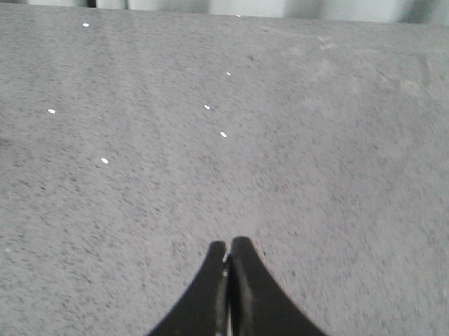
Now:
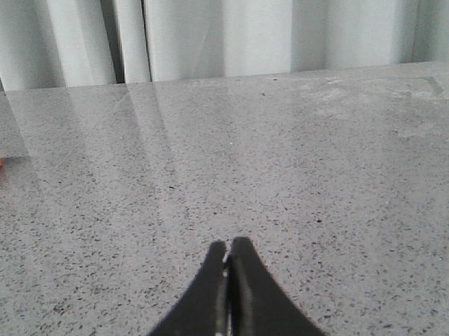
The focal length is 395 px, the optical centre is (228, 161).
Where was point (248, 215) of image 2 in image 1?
hidden
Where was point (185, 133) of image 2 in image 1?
[168, 119]
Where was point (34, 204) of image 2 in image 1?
[20, 222]
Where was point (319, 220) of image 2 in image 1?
[293, 275]
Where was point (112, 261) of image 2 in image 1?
[106, 313]
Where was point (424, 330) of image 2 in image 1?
out of view
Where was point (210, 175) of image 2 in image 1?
[195, 195]
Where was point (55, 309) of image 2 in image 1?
out of view
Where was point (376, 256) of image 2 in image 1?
[336, 327]
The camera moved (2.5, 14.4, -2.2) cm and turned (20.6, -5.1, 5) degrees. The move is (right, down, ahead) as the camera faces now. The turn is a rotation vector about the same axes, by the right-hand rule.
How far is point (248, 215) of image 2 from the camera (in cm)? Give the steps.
In image 1: hidden, so can't triangulate
Depth: about 28.7 cm
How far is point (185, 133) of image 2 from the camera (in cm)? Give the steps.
In image 1: (168, 119)
Lens distortion: small
With the camera's turn undone = (168, 119) rotated by (-20.6, 5.1, -5) degrees = (206, 267)
Parallax in y = 267 - 133 = 134 px
Pixels from centre = 267 - 161 = 106 px
Depth = (focal length * move down - pixels from centre * move ahead) / parallax = (395 * 14.4 - 106 * (-2.2)) / 134 = (5688 - (-233.2)) / 134 = 5921.2 / 134 = 44.2 cm
